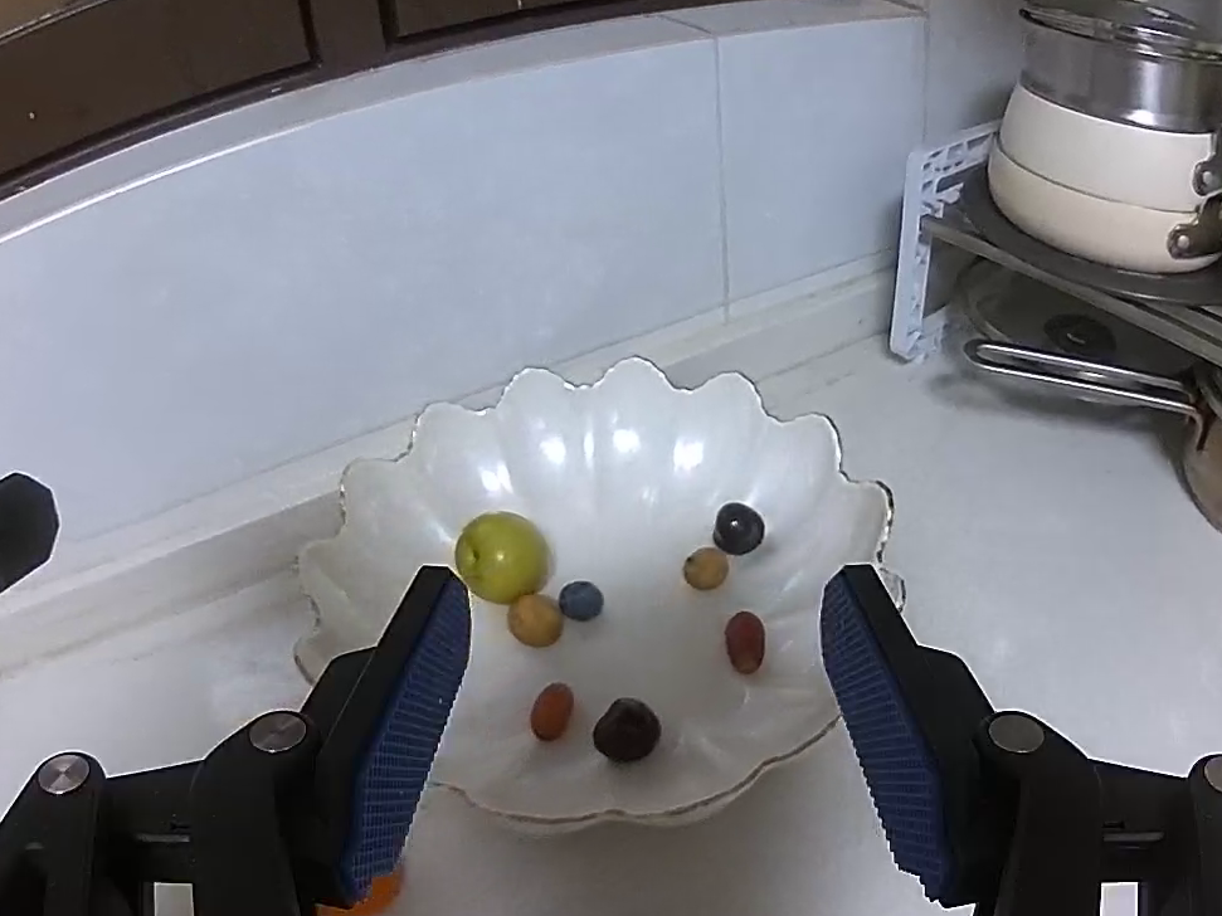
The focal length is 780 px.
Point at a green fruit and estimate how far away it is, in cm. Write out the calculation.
Position in the image: (497, 555)
Opposite edges: (483, 513), (517, 597)
Apparent size = √((517 - 483)² + (597 - 513)²) = 91 px
Actual size ≈ 4.5 cm
Distance from the camera = focal length × actual size / apparent size = 780 × 4.5 / 91 = 38.6 cm
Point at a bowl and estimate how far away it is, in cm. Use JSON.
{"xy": [623, 471], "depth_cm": 44.8}
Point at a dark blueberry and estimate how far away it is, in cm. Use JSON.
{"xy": [735, 532], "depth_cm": 39.5}
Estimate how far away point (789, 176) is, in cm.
50.1
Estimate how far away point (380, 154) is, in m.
0.365
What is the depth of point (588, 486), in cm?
44.7
